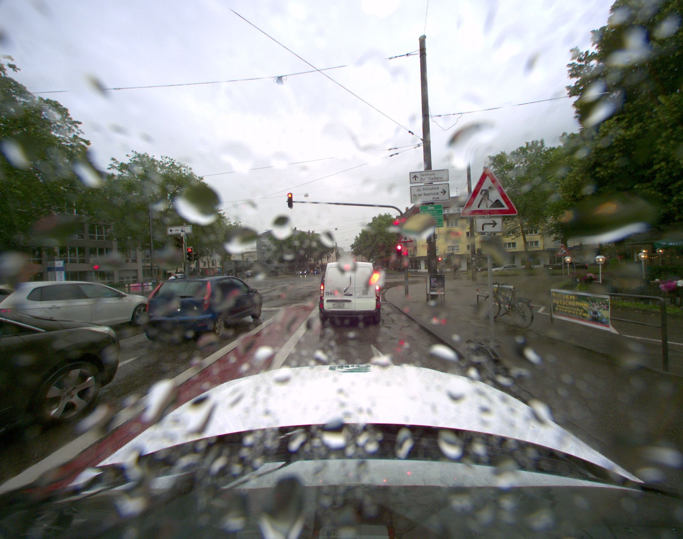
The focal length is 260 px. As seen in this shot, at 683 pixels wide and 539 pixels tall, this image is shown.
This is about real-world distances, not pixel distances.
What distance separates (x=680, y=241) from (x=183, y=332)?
16.9 metres

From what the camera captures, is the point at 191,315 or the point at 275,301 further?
the point at 275,301

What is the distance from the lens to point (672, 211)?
11844 mm

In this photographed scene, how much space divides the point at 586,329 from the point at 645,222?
1284 centimetres

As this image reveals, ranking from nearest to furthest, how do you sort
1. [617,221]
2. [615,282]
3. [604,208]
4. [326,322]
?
[326,322], [615,282], [617,221], [604,208]

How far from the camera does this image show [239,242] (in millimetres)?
76321

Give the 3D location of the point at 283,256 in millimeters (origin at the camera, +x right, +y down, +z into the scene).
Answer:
(-19491, -3621, 79924)

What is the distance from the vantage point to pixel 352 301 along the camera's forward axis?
6935 millimetres

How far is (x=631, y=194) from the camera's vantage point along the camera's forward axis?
13472mm

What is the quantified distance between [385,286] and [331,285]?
1.46m

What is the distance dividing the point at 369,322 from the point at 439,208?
708 centimetres

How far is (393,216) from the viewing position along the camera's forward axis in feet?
39.4

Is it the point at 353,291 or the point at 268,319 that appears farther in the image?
the point at 268,319

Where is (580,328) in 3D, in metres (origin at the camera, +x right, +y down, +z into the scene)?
(6.32, 1.62, 6.89)

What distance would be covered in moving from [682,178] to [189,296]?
1935 centimetres

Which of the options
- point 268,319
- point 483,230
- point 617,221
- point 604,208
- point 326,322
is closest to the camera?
point 483,230

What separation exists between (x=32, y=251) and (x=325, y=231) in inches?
2017

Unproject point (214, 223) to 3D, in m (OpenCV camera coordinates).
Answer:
(-23.47, -7.84, 45.58)

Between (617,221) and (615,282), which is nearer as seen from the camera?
(615,282)

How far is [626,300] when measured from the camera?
11122 millimetres

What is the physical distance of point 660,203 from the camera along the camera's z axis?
1211 centimetres

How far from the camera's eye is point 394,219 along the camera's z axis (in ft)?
39.4

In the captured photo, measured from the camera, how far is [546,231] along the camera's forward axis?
4059 cm
